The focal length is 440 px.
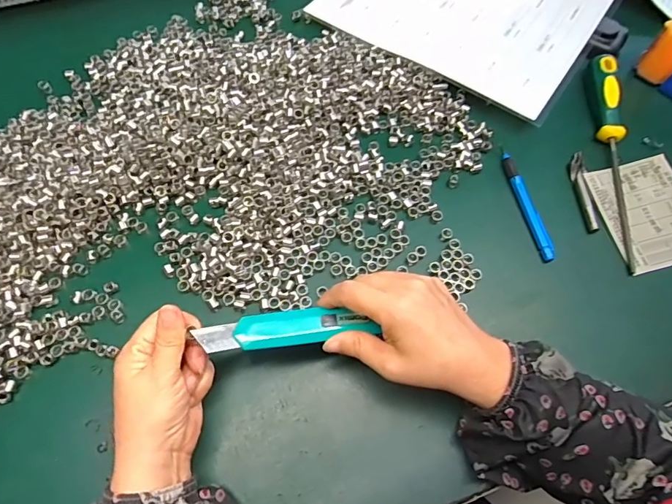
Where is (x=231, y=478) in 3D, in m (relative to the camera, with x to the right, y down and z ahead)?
(-0.078, 0.170, 0.334)

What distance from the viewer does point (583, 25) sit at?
0.50m

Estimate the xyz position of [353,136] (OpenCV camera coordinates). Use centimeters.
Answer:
(1.8, -12.0, 46.2)

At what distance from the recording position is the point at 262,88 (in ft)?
1.53

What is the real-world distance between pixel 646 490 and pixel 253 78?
1.577ft

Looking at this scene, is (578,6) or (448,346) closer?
(448,346)

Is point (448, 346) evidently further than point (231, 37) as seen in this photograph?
No

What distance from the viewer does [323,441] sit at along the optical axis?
0.35 m

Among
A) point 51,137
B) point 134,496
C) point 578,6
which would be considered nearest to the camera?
point 134,496

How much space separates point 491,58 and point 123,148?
401mm

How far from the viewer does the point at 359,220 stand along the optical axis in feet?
1.38

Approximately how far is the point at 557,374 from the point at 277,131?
0.33 meters

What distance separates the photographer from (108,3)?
0.56 meters

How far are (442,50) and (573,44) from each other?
0.484ft

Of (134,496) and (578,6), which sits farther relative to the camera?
(578,6)

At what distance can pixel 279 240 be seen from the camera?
16.09 inches

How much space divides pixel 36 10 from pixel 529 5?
1.978ft

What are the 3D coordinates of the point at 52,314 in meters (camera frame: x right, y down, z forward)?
(-0.242, 0.053, 0.383)

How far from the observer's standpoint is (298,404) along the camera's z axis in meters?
0.36

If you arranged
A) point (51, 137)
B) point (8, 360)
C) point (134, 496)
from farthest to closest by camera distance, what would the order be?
point (51, 137)
point (8, 360)
point (134, 496)

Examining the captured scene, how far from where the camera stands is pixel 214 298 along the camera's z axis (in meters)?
0.39

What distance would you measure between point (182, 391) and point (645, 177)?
1.557 ft

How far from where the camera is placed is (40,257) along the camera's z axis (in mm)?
402
